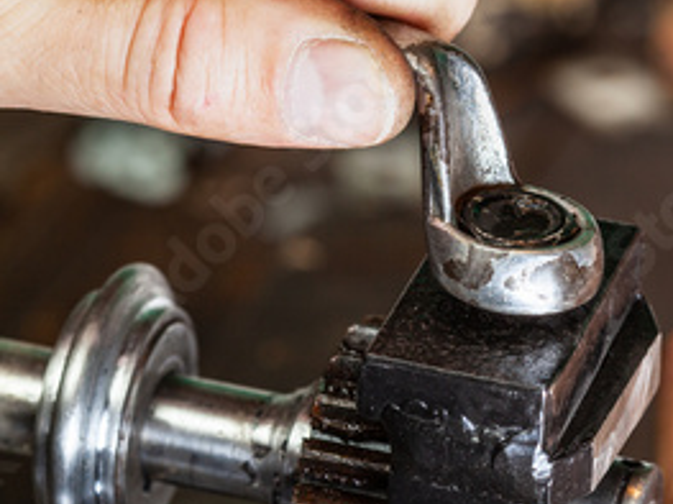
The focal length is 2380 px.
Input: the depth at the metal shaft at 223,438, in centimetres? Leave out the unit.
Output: 37
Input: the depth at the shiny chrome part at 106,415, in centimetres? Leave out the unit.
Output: 37
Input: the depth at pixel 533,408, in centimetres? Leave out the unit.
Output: 32
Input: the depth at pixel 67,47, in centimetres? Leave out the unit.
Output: 35
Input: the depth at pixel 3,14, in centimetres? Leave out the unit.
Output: 35
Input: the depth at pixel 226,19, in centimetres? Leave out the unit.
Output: 34
